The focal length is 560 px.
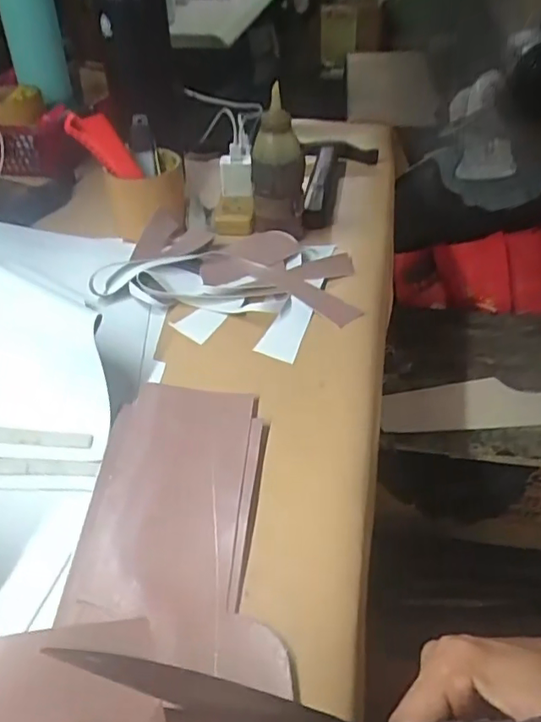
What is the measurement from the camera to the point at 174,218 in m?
0.59

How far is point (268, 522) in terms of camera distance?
0.35 m

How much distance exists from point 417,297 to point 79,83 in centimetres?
55.4

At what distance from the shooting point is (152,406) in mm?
421

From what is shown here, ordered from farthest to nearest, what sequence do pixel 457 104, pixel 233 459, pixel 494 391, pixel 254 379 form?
pixel 457 104
pixel 494 391
pixel 254 379
pixel 233 459

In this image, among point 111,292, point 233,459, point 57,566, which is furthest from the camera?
point 111,292

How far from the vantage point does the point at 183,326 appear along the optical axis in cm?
52.3

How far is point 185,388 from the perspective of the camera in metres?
0.43

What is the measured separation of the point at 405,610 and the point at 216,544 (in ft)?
1.74

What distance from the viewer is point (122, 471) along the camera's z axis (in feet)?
1.25

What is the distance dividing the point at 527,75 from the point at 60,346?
1.681 ft

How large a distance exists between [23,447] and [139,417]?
0.08 meters

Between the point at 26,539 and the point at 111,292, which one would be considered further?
the point at 111,292

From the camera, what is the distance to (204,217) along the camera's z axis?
600 millimetres

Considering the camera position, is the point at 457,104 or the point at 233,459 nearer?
the point at 233,459

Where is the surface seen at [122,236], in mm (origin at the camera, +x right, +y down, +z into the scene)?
(-164, -138, 625)

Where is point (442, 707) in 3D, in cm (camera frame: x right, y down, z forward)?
(7.4, 14.9, 24.3)

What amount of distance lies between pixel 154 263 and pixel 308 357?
0.581ft

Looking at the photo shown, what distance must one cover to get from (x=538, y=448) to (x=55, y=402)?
46.7 centimetres

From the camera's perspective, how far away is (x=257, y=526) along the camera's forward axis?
13.84 inches

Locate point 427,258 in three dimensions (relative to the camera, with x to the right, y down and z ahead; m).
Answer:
(0.231, -0.151, 0.831)

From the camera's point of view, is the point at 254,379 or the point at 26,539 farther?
the point at 254,379

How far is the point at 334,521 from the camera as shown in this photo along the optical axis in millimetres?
363
